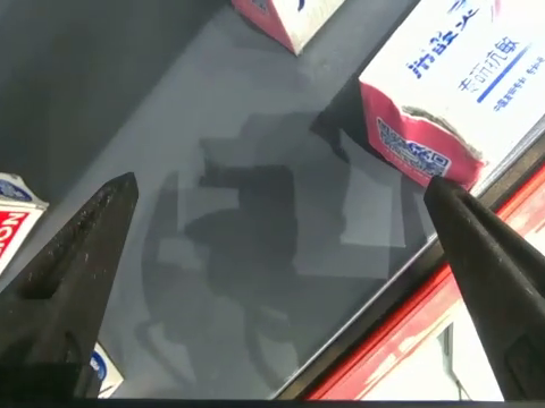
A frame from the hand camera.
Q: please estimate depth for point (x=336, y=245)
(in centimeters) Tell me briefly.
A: From the lens, point (x=336, y=245) is about 15.5 cm away.
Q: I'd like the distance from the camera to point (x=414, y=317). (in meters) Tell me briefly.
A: Seen from the camera, point (x=414, y=317) lies at a depth of 0.152 m.
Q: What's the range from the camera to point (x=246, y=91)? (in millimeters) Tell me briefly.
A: The range from the camera to point (x=246, y=91) is 178 mm.
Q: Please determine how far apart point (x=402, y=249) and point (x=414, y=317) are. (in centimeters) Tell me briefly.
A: distance from point (x=402, y=249) to point (x=414, y=317) is roughly 3.0 cm
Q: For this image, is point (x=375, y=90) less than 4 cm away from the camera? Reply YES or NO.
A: NO
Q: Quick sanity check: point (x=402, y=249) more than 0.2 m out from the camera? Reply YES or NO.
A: NO
